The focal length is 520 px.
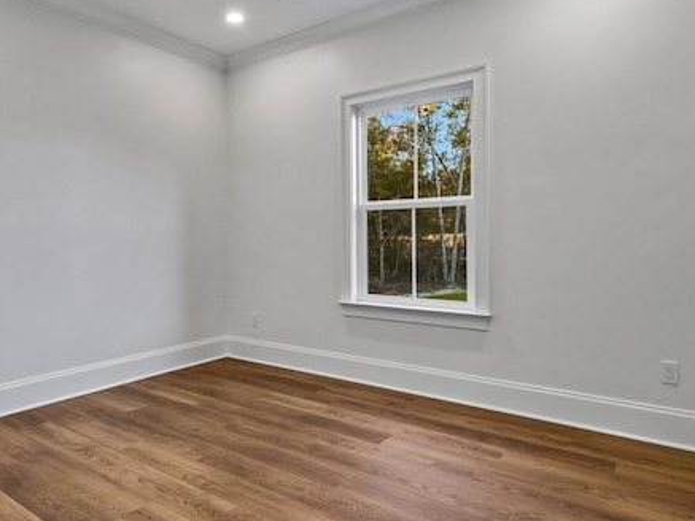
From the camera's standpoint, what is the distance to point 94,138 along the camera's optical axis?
3.46 m

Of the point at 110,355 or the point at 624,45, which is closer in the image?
the point at 624,45

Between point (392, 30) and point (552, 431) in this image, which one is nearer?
point (552, 431)

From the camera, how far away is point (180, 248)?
415 cm

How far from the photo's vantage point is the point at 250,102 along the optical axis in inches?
172

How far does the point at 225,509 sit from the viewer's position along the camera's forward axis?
2037 mm

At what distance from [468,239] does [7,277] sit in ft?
9.57

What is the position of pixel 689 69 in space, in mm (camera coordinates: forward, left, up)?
(2702, -1703, 968)

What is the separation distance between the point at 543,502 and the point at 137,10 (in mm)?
3798

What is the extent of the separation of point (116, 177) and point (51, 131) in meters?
0.55

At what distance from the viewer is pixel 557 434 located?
2.93 metres

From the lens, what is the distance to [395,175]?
3810mm

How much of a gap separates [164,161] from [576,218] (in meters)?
2.95

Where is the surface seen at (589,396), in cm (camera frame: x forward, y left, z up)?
(302, -131, -74)

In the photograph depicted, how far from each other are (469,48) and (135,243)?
2.71 meters

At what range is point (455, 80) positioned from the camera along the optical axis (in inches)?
133

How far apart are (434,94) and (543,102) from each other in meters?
0.76

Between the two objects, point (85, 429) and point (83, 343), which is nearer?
point (85, 429)

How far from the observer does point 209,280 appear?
4.40 meters

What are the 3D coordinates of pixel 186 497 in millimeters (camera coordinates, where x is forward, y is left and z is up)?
(2112, 657, -959)

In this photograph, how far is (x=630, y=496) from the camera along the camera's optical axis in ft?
7.45
